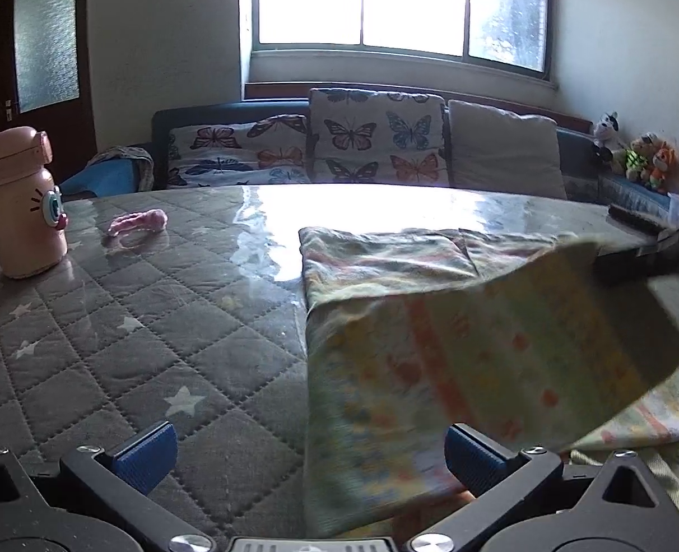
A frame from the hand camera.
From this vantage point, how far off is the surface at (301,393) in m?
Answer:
0.23 meters
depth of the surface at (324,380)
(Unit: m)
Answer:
0.18 meters
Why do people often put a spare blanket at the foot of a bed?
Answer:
So they can easily pull it up if they get cold during the night.
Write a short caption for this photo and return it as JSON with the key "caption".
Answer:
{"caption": "A patterned cloth being folded on a table in a living room"}
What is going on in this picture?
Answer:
A colourful patterned cloth is partly lifted over a table with a grey quilted star pattern, with a pink bottle to the left and a sofa with butterfly-print cushions behind.
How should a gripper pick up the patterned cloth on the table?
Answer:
Pinch an edge and lift gently.
